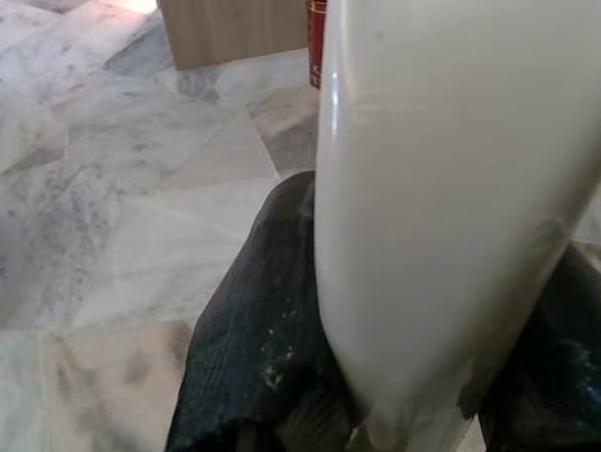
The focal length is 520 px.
Please verify whether the lens is less than 4.4 cm from the spot at (412, 93). (Y/N)
N
How much farther from the viewer is the spot at (101, 373) than the spot at (581, 16)? Measure in cm.
Approx. 79.4 cm
Is the gap between the camera and the spot at (297, 127) smaller than 60 cm? (Y/N)
N
Depth estimate for the spot at (524, 150), please. Measure in cm.
Approx. 6.9 cm
